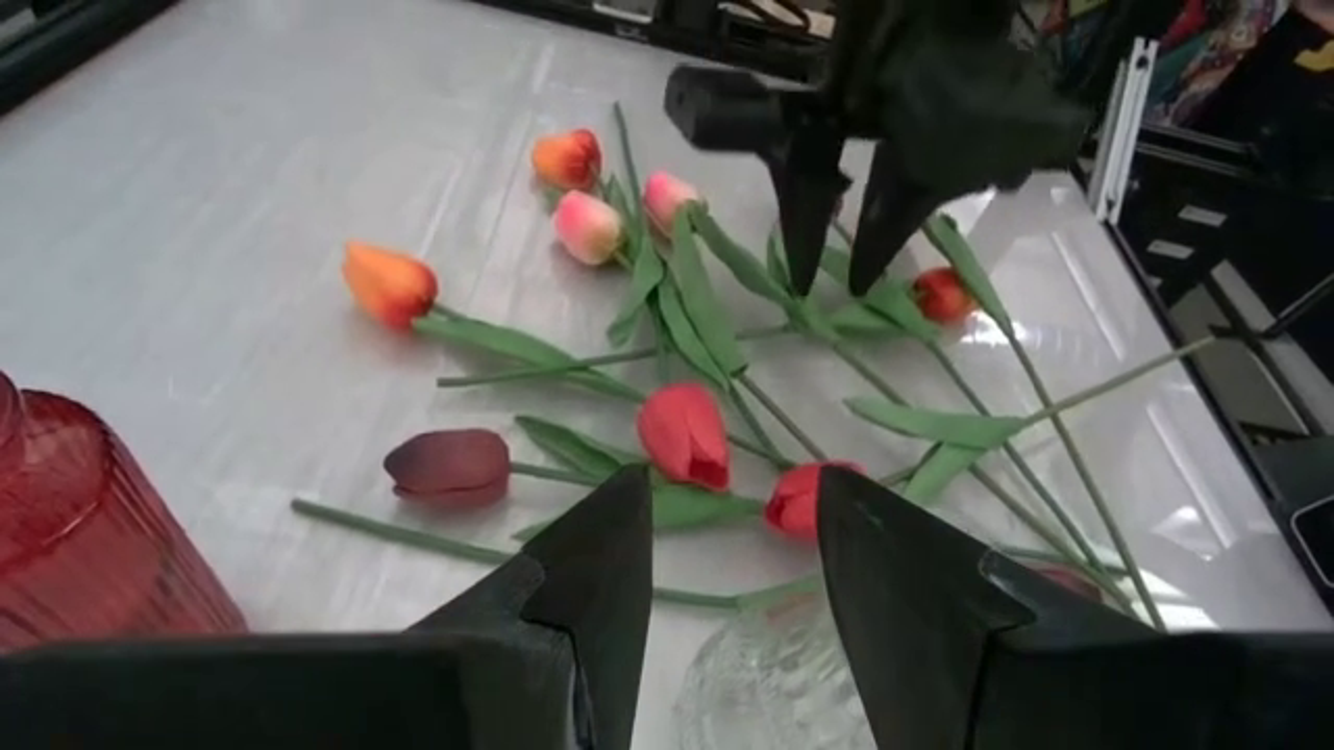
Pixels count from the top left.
Query: If the photo is revealed on screen with an upward wipe, which of the red vase or the flower at 682,436 shows up first?
Result: the red vase
Query: A scan reads the image's pixels row by row starting from the bottom. Which does it reach first, the flower at 682,436 or the red vase?
Result: the red vase
Query: If the wrist turned the camera toward the red vase, would it be turning right or left?
Result: left
Query: I want a half-size crop that includes the red vase. Which half do I discard, right or left?
Result: right
